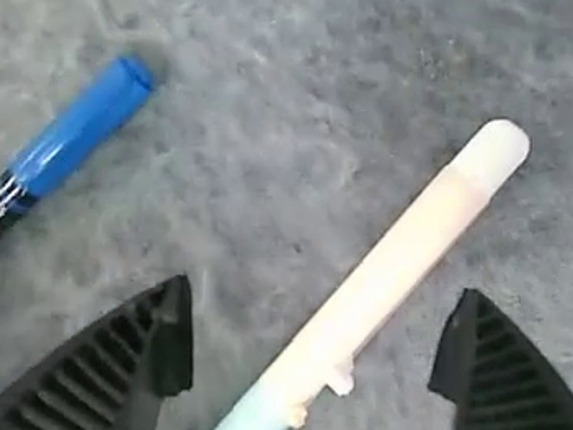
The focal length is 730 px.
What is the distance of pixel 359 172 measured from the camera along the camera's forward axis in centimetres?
17.5

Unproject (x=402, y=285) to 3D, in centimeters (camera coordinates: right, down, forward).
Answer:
(2.7, 1.6, 17.1)

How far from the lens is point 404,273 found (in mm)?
171

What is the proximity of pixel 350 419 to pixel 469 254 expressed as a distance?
0.048 metres

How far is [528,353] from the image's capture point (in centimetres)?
11.3

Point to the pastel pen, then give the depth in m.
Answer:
(364, 296), 0.173 m

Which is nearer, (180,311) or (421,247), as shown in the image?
(180,311)

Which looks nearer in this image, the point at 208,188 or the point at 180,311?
the point at 180,311

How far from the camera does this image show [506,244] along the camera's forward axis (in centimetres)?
17.0

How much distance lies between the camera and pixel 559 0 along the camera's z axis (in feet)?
0.542

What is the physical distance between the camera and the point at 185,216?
0.184 metres

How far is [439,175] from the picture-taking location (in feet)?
0.556

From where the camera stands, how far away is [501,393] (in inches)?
4.09

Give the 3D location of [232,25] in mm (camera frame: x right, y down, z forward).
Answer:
(-13, -47, 179)

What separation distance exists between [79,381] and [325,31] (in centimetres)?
10.5

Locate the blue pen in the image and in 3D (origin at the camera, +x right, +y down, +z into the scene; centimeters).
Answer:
(64, 156), at (-5.6, -1.5, 18.1)

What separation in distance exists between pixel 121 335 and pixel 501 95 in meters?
0.102
